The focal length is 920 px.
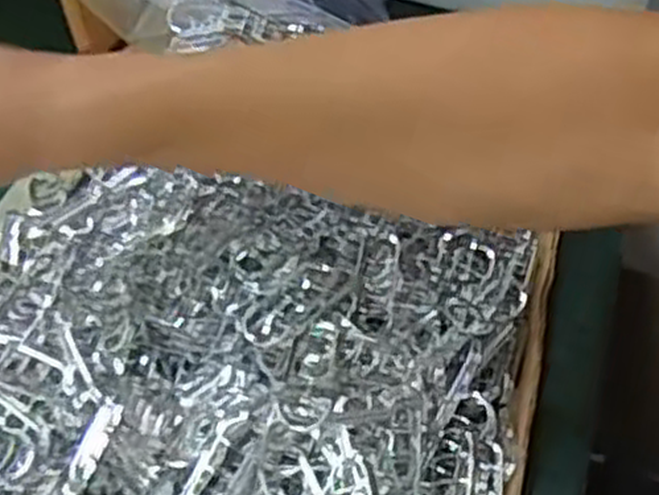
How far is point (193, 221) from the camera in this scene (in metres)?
0.474

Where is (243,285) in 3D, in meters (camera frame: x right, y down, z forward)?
(-0.040, 0.018, 0.447)

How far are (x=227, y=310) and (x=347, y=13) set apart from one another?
313mm

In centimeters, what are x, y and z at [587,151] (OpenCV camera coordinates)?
(10.2, -3.8, 35.4)

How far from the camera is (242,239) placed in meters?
0.465

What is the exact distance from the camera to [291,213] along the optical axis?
46.7cm

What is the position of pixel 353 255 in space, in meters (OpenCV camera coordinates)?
(0.013, 0.004, 0.454)

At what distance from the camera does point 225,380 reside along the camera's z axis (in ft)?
1.372

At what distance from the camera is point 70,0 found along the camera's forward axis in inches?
25.53

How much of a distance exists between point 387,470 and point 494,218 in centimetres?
11.9

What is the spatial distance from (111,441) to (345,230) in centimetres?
14.5

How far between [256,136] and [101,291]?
0.131 meters

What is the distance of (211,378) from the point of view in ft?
1.384

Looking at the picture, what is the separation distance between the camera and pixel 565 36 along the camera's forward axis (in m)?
0.353

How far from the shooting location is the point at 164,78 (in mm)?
373

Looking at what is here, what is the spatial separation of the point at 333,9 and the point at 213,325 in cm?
32.0

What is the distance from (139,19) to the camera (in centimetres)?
65.5
